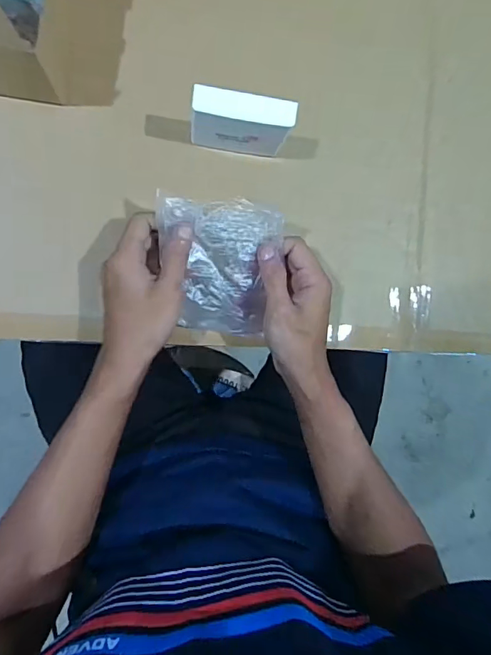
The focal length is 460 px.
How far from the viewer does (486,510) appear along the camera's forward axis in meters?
1.427

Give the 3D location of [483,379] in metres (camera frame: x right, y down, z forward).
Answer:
(0.701, 0.152, 1.362)

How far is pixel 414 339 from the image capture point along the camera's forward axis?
0.517 meters

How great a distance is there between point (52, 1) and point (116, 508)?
1.532 ft

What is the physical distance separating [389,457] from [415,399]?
0.611 ft

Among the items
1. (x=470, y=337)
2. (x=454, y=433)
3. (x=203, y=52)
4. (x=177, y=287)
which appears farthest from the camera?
(x=454, y=433)

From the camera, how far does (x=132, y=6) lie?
17.40 inches

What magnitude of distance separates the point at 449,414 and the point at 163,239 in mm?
1227

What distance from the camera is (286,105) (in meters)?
0.386

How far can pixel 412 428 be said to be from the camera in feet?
4.467

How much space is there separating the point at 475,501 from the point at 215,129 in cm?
143.8

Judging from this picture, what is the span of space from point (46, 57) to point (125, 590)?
0.460 m

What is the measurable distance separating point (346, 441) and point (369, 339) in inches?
5.55

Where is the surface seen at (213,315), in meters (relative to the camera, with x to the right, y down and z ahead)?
(-0.029, -0.011, 0.430)

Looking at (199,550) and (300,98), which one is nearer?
(199,550)

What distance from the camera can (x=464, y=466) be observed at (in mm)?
1391

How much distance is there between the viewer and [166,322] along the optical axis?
38.5 centimetres

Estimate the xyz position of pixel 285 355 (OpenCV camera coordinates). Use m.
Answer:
(0.035, 0.025, 0.403)

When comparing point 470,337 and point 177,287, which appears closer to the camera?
point 177,287

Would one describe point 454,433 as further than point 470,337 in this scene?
Yes

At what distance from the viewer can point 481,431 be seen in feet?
4.558

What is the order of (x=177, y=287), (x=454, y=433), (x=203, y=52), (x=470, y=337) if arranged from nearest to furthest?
(x=177, y=287) → (x=203, y=52) → (x=470, y=337) → (x=454, y=433)

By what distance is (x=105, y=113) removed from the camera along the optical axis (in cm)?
44.5
